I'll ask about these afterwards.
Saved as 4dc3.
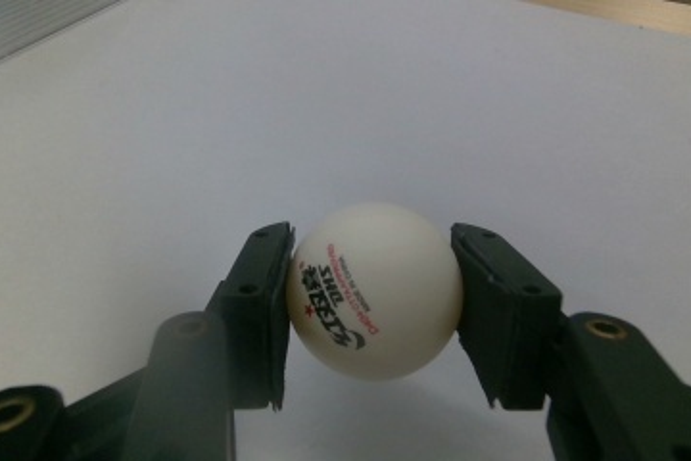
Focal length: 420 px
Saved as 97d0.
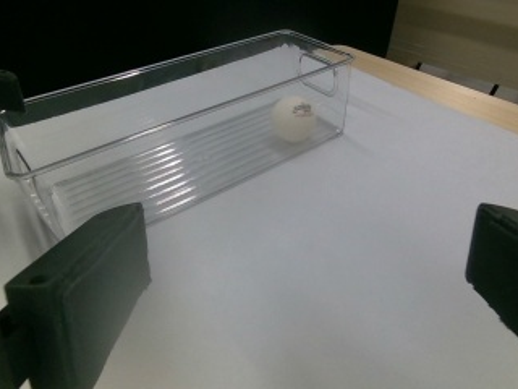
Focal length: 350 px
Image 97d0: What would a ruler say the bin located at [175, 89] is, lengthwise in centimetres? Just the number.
24.6

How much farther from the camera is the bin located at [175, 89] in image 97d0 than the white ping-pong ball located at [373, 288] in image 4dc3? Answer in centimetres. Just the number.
23.8

